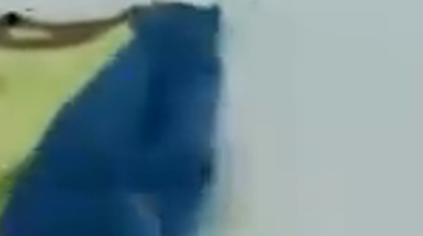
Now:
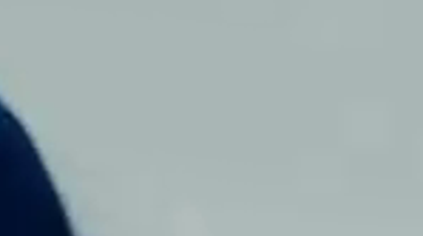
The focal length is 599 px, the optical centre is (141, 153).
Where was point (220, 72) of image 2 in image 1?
out of view
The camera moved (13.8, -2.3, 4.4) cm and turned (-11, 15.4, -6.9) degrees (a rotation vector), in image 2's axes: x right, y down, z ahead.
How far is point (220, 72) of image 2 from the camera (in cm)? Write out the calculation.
In image 1: out of view, so can't triangulate
Depth by eye ≈ 23.4 cm
